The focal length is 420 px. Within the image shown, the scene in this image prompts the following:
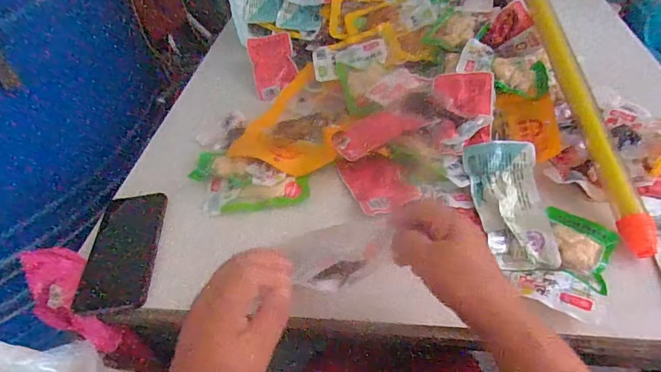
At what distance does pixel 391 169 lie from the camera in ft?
1.688

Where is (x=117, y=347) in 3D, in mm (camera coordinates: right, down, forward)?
(-247, 187, 482)

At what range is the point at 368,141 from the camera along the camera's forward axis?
0.536 meters

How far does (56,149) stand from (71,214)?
5.21 inches

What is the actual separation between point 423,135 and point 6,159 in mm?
698

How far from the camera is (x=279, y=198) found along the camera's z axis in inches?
20.45

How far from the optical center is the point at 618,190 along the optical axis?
449mm

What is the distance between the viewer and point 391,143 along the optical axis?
0.529m

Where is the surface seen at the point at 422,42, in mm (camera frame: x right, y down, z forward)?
(140, -220, 633)

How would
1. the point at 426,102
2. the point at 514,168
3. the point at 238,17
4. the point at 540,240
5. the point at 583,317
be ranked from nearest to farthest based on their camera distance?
the point at 583,317
the point at 540,240
the point at 514,168
the point at 426,102
the point at 238,17

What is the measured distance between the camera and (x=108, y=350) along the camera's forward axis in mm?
475

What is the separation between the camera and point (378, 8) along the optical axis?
682mm

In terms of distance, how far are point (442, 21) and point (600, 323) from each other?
1.536ft

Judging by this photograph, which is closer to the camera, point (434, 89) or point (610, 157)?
point (610, 157)

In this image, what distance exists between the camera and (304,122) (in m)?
0.578

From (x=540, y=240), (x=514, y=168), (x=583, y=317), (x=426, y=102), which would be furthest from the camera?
(x=426, y=102)

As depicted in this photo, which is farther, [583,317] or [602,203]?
[602,203]

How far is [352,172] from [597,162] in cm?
28.2

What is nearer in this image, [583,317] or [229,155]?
[583,317]

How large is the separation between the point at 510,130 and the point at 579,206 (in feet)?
0.429

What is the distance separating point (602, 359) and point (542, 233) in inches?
4.94

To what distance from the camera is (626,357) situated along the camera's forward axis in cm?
38.7

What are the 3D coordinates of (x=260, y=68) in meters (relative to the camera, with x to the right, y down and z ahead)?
(-0.115, -0.194, 0.686)
